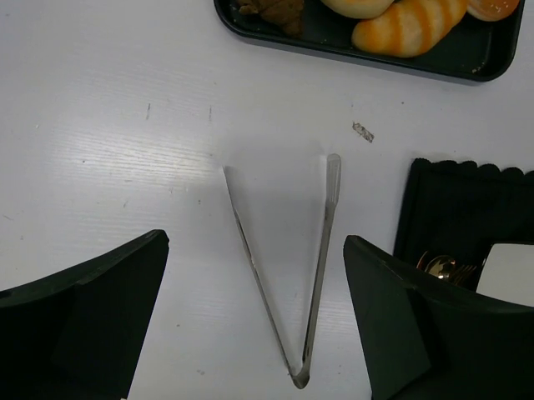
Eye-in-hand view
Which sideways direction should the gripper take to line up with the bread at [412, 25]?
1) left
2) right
2) right
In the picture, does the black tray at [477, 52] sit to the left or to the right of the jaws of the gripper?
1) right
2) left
1) right
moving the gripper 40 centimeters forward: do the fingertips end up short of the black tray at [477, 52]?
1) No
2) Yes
1) No
